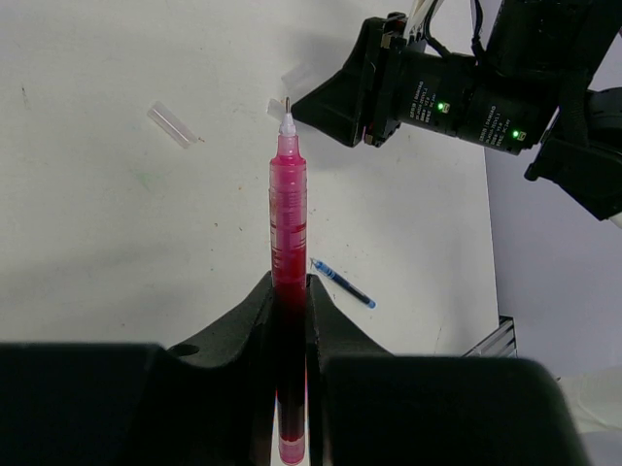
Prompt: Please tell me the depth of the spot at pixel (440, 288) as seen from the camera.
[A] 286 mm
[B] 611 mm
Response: [B]

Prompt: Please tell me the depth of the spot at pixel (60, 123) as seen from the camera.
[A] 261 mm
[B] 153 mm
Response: [A]

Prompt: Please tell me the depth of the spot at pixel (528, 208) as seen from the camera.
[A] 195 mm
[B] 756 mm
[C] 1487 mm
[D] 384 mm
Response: [B]

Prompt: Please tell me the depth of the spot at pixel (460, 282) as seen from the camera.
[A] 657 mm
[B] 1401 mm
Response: [A]

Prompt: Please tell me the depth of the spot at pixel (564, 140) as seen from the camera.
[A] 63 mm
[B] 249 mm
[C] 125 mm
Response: [B]

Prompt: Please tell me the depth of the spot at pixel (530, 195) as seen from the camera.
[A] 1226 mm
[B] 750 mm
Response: [B]

